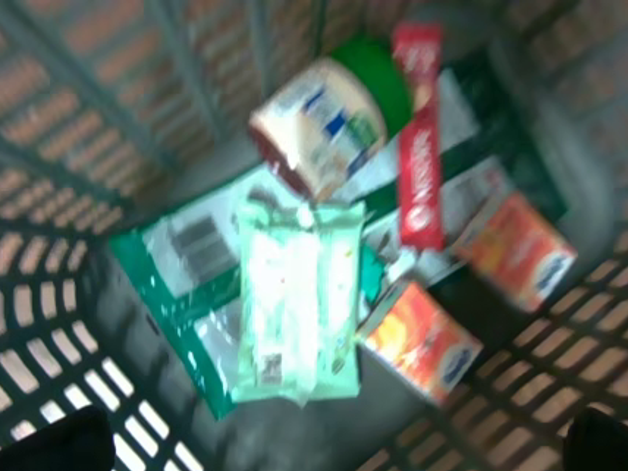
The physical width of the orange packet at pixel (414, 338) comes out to fifty millimetres.
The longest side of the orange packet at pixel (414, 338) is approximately seventy-five millimetres.
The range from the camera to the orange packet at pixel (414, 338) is three hundred twelve millimetres.
